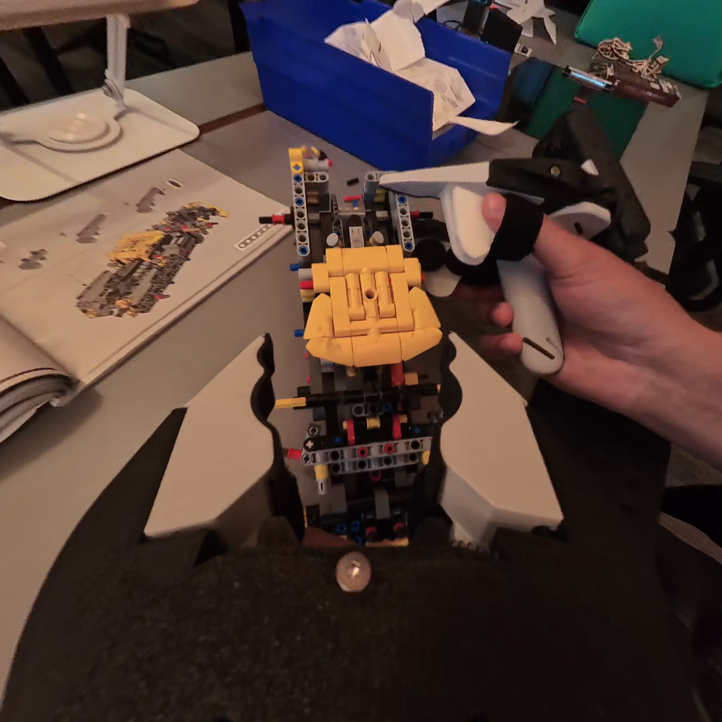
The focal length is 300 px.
(1) For this photo, is the spot at pixel (21, 70) or the spot at pixel (546, 295) closer to the camera?
Solution: the spot at pixel (546, 295)
(2) From where the camera is, is the spot at pixel (333, 191) the more distant one compared to the spot at pixel (65, 536)? (Y/N)
Solution: Y
(3) I'd like the distance from the camera to the spot at pixel (698, 490).
Solution: 0.343 m
